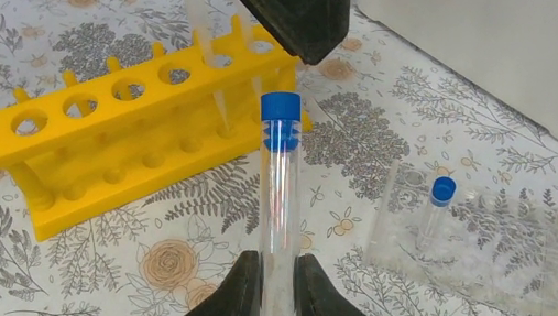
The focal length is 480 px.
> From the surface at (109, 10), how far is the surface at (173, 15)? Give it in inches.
2.6 inches
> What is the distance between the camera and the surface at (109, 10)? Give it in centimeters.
50.7 centimeters
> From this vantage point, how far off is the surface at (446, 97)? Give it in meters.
0.439 meters
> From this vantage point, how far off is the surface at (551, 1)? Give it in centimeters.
34.5 centimeters
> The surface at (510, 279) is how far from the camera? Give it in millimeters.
334 millimeters
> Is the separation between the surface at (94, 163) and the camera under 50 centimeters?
yes
